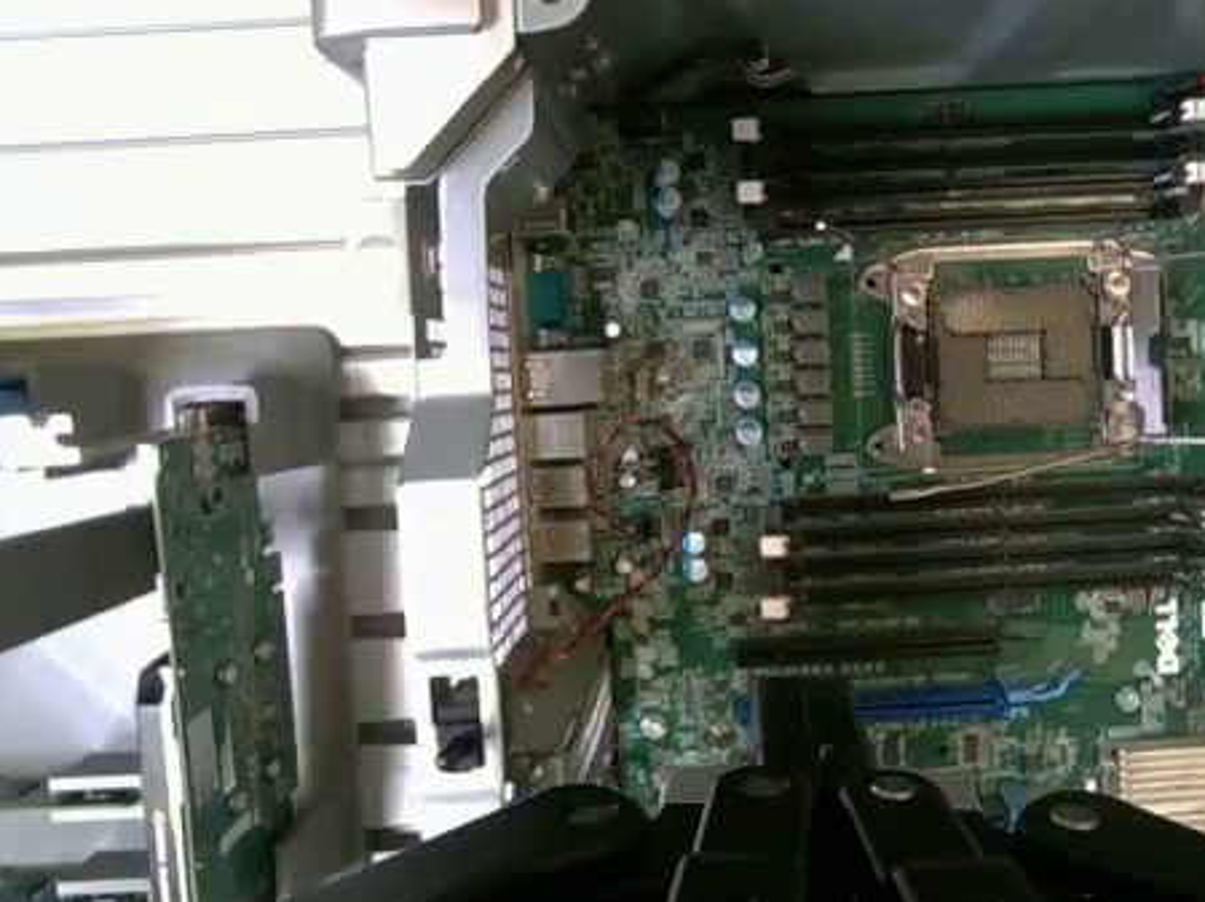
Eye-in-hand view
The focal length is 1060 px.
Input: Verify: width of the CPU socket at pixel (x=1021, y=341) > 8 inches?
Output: Nope
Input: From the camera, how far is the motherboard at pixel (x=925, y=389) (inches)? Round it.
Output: 14
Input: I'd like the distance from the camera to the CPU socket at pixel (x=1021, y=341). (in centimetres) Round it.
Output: 36
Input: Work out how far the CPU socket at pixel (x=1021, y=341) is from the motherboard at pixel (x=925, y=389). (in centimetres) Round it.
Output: 4
